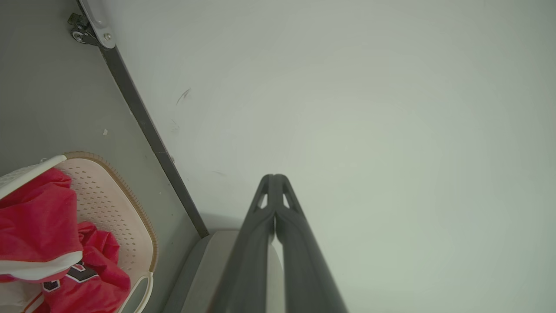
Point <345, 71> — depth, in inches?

Around 19.7 inches.

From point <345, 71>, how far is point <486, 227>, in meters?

Roughly 0.691 meters in a straight line.

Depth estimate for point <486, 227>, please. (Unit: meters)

Point <486, 227> sits about 0.658 meters away.

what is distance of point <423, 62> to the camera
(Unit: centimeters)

Roughly 45.9 centimeters.

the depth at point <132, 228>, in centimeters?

Close to 43.4 centimeters.

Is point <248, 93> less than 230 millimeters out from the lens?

No

